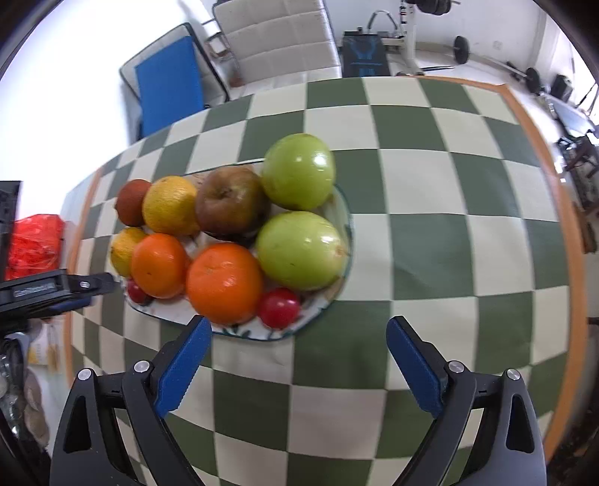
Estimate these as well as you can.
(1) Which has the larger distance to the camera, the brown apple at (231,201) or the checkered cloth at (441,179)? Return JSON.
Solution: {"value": "checkered cloth"}
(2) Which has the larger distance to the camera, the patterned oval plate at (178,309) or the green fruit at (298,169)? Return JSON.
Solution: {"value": "patterned oval plate"}
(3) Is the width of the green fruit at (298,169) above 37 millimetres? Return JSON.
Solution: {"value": true}
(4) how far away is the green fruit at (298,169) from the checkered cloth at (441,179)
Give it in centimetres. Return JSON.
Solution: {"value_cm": 14.7}
